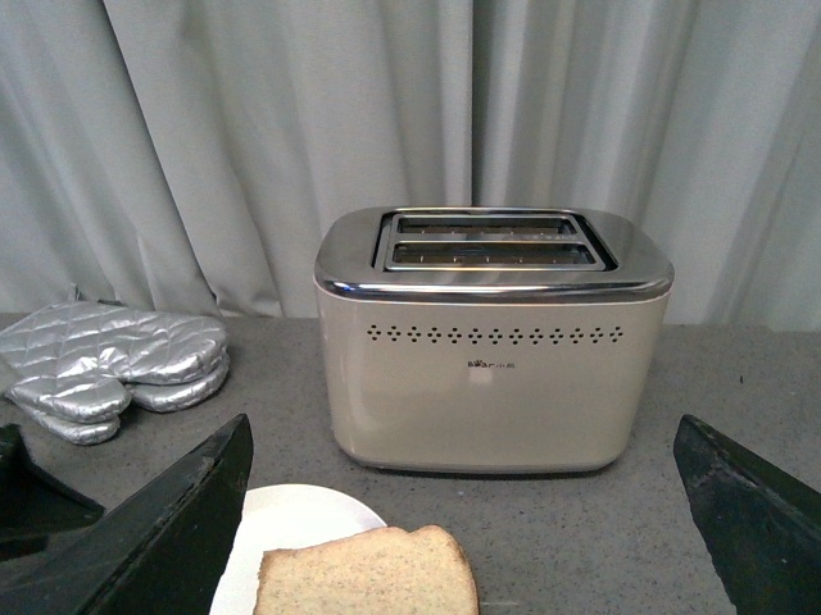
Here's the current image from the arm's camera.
If the gripper stays where it is, which is closer to its fingertips, the toaster or the round white plate at (x=284, y=515)? The toaster.
is the bread too far away for the fingertips if they can only reach 110 mm? Answer yes or no. Yes.
